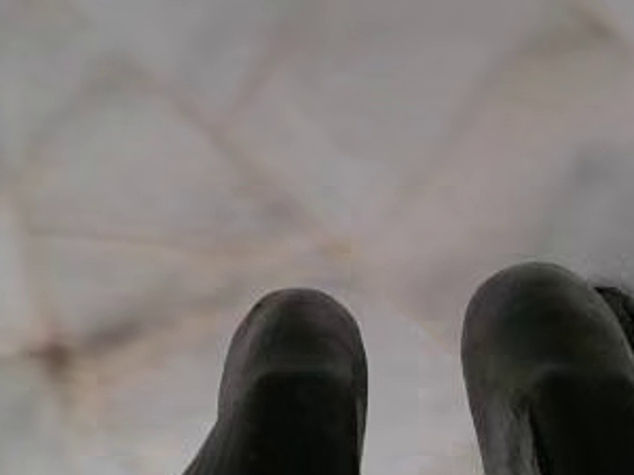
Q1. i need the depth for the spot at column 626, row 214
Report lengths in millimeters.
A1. ~620 mm

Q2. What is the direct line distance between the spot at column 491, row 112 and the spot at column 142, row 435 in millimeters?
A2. ~370 mm

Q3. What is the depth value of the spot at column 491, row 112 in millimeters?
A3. ~635 mm

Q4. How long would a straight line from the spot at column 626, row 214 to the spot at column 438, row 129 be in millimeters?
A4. ~151 mm

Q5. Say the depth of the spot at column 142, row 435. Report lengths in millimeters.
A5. ~686 mm

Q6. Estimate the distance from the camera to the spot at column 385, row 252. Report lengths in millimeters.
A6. ~650 mm

